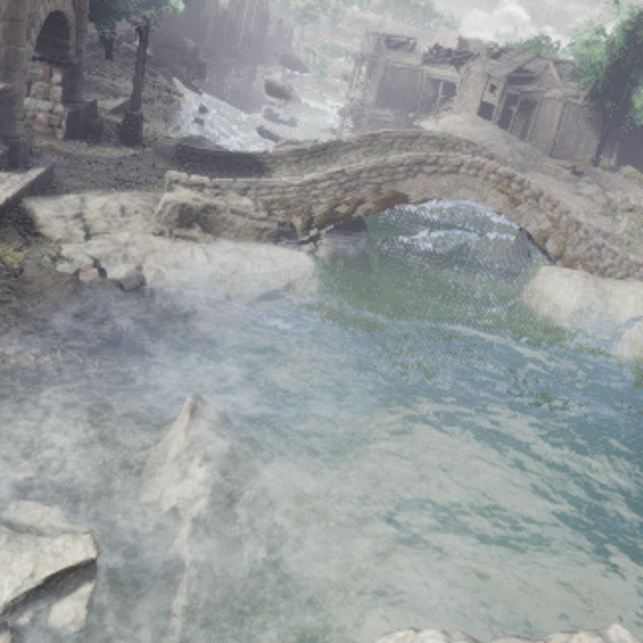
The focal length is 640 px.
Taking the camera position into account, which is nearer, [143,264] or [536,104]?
[143,264]

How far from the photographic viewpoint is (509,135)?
49.7 m

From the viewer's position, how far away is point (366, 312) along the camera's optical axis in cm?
2035

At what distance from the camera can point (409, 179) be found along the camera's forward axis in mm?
21469

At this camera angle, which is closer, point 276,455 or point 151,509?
point 151,509

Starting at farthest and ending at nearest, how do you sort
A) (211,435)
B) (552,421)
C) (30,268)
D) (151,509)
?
1. (552,421)
2. (30,268)
3. (211,435)
4. (151,509)

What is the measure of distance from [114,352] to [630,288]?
1801 cm

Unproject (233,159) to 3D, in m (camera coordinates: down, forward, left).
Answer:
(-6.18, 24.35, 3.24)

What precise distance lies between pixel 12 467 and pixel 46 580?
9.35ft

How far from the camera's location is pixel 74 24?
2177 centimetres

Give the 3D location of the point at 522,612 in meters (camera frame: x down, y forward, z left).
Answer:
(4.87, 11.26, -3.49)

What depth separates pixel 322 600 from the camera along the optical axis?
35.7 feet

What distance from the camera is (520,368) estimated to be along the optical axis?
62.1ft

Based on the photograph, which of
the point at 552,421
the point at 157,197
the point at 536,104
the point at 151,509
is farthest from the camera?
the point at 536,104

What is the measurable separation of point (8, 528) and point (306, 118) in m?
51.8

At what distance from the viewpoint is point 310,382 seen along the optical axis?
53.6 feet

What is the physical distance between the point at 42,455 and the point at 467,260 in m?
19.1

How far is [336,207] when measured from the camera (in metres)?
21.7

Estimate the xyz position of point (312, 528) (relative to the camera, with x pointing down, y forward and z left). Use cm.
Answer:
(343, 1173, 4)

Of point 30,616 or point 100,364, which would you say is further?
point 100,364

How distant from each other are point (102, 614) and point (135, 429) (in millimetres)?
3716

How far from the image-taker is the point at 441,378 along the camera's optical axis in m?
17.8

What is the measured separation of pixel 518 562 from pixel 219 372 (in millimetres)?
7576
